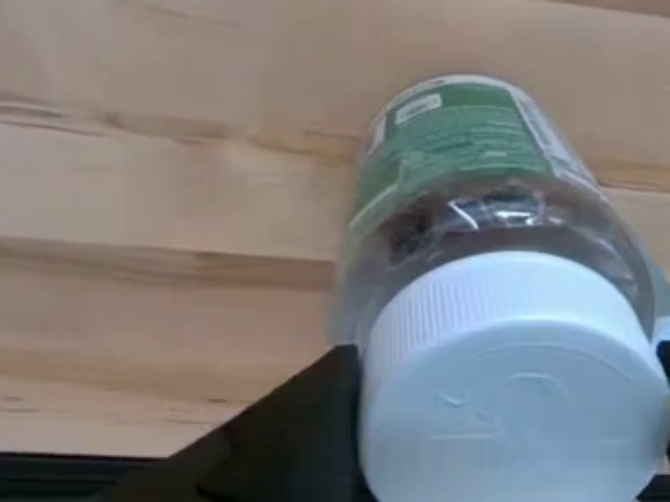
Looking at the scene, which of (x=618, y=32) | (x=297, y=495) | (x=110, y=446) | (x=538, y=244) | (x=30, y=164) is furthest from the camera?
(x=110, y=446)

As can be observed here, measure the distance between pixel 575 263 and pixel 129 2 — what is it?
0.472 ft

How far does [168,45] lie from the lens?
18.5 centimetres

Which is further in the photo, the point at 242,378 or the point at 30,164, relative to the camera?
the point at 242,378

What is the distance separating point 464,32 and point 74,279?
0.149 m

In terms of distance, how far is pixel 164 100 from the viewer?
0.193 meters

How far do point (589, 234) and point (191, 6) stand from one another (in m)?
0.128

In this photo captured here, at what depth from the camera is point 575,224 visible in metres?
0.100

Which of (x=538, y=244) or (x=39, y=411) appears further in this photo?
(x=39, y=411)

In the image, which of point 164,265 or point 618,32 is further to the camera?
point 164,265

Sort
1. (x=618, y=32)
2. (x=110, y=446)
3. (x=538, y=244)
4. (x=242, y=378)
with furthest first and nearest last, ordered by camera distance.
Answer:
(x=110, y=446) > (x=242, y=378) > (x=618, y=32) > (x=538, y=244)

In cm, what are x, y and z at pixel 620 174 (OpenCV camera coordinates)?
(8.8, -2.4, 18.4)

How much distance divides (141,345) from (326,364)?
0.507 feet

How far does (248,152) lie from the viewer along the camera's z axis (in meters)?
0.197

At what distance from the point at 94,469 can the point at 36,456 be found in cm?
2.3

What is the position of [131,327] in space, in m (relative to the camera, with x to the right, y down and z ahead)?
(-0.068, 0.027, 0.233)

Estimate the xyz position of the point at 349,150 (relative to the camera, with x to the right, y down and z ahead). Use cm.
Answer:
(0.5, -3.0, 19.2)

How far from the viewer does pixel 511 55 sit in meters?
0.172

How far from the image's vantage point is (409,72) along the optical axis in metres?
0.179

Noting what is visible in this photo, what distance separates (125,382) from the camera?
245 millimetres

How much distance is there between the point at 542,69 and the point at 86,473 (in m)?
0.228

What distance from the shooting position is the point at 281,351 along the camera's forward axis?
0.231 meters

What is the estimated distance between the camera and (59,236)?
0.219 metres
